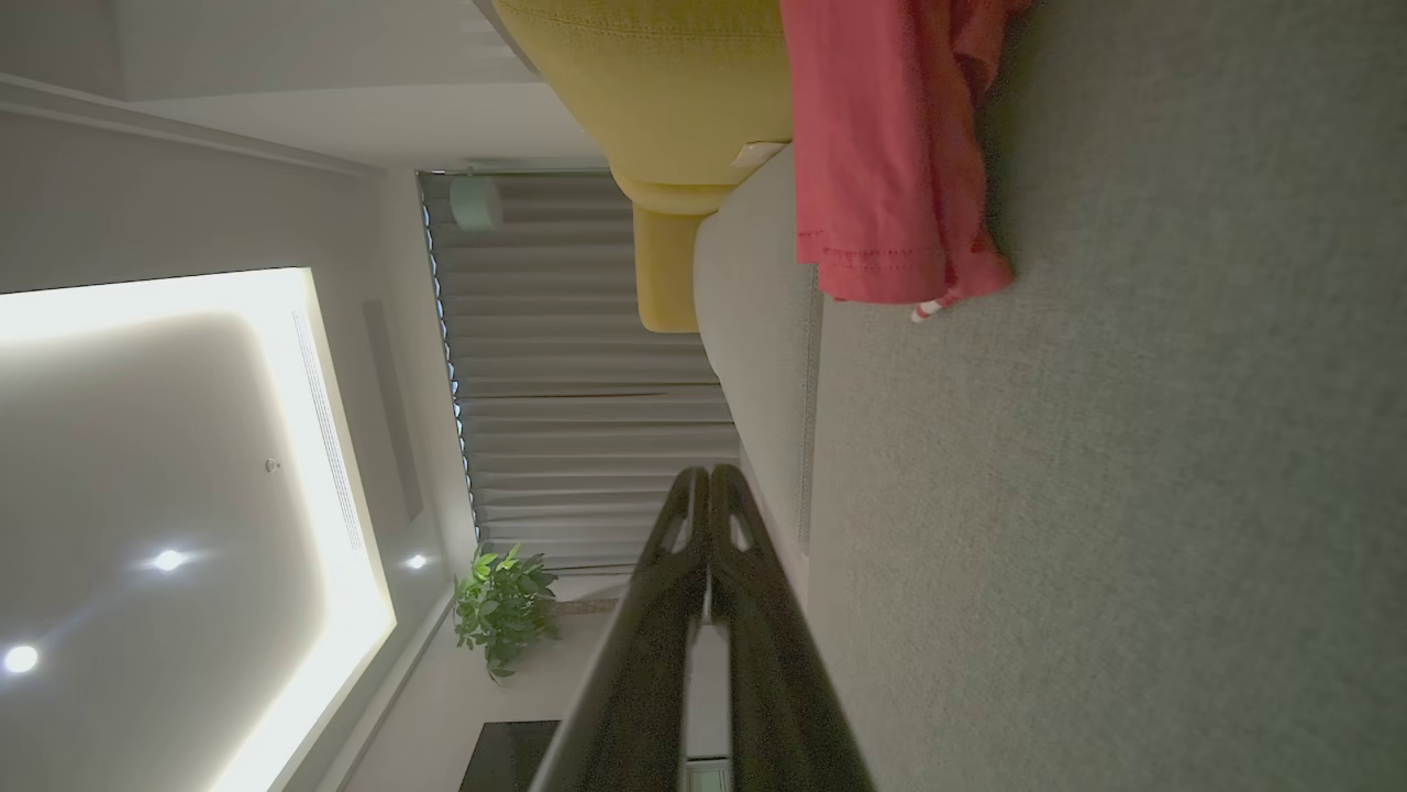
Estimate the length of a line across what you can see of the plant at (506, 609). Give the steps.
True span: about 64.9 cm
Edge pixels: (473, 567), (533, 643)
Span in pixels = sqrt((533 - 473)^2 + (643 - 567)^2) = 97 px
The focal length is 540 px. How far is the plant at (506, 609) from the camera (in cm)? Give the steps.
Depth = focal length * true span / span in pixels = 540 * 64.9 / 97 = 361.3 cm
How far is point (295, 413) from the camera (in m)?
2.90
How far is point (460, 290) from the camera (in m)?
3.74
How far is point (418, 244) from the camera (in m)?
3.59
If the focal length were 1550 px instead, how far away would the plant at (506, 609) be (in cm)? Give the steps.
Depth = focal length * true span / span in pixels = 1550 * 64.9 / 97 = 1037.1 cm
